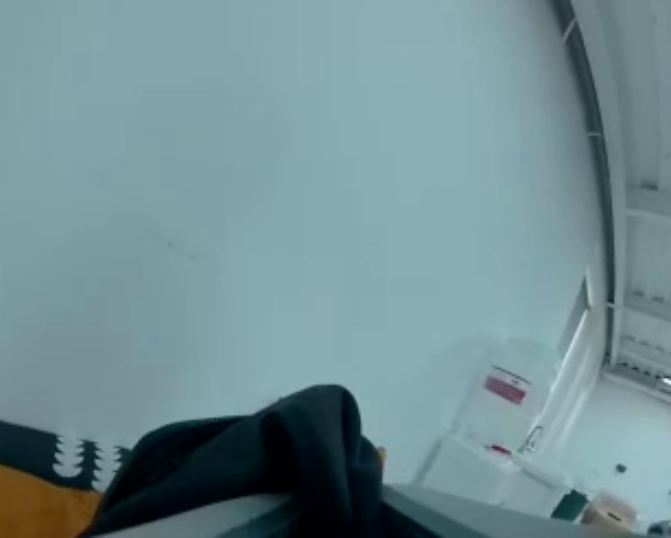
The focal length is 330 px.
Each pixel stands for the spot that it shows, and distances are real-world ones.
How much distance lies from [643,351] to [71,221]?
20.814ft

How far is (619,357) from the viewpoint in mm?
4388

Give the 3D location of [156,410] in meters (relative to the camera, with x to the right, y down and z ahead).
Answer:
(-0.342, 0.253, 0.541)

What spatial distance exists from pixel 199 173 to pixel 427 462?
1.325 metres

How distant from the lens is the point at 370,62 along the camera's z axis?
28.09 inches

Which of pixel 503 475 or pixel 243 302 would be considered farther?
pixel 503 475

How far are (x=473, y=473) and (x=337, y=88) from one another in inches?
52.48

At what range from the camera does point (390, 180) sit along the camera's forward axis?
31.97 inches

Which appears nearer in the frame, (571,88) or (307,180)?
(307,180)

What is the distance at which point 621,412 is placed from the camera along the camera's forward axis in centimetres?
425.5

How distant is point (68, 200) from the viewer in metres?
0.424

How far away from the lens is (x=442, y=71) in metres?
0.864

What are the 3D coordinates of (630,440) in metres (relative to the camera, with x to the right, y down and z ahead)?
(5.107, 2.753, 3.928)

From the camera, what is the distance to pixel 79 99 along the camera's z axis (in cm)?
41.0

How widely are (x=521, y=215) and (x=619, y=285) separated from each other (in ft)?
9.236

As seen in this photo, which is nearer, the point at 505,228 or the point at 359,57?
the point at 359,57

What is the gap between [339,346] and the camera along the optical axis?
79.5cm

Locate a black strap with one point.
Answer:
(333,471)
